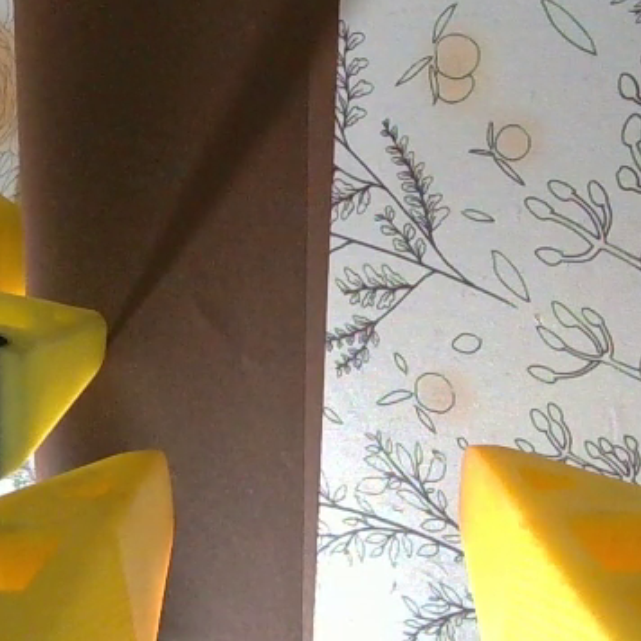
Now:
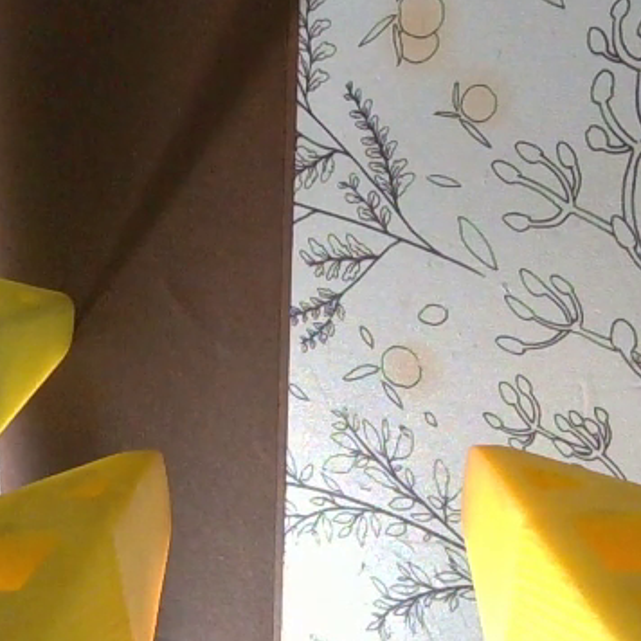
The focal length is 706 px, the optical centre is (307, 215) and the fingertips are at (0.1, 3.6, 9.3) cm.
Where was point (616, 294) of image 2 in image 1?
out of view
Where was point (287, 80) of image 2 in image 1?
[320, 112]
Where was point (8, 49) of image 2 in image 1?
[51, 80]
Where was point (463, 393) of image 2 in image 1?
[496, 419]
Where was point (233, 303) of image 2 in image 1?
[259, 319]
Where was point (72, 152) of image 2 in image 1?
[112, 179]
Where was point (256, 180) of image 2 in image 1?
[283, 203]
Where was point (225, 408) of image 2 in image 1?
[252, 419]
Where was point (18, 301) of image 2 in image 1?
[53, 320]
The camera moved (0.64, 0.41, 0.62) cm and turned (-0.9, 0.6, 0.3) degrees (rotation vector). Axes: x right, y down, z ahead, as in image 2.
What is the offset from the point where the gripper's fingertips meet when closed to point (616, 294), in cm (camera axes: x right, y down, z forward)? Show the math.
Same point in image 1: out of view, so can't triangulate
Depth by eye ≈ 11.9 cm
Right of the camera = (x − centre x) × depth ÷ focal length = (616 − 307) × 11.9 ÷ 706 = 5.2 cm
Down from the camera = (y − centre y) × depth ÷ focal length = (294 − 215) × 11.9 ÷ 706 = 1.3 cm
From the fingertips = (right, down, depth) − fingertips = (5.2, 1.3, 11.9) − (0.1, 3.6, 9.3) = (5.1, -2.3, 2.6) cm
Between the fingers? no
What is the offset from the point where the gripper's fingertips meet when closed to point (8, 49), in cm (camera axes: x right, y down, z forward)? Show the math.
Same point in image 1: (51, 80)
Lens distortion: small
With the camera's turn undone = (51, 80) rotated by (0.9, -0.6, -0.3) degrees = (41, 69)
Shift in x = 41 − 8 = 33 px
Pixels from centre = 41 − 307 = -266 px
Depth = (focal length × move right − pixels from centre × move ahead) ÷ shift = (706 × 0.64 − (-266) × 0.62) ÷ 33 = (451.84 − (-164.92)) ÷ 33 = 616.76 ÷ 33 = 18.7 cm
Right of the camera = (x − centre x) × depth ÷ focal length = (8 − 307) × 18.7 ÷ 706 = -7.9 cm
Down from the camera = (y − centre y) × depth ÷ focal length = (49 − 215) × 18.7 ÷ 706 = -4.4 cm
From the fingertips = (right, down, depth) − fingertips = (-7.9, -4.4, 18.7) − (0.1, 3.6, 9.3) = (-8.0, -8.0, 9.4) cm
Between the fingers? no
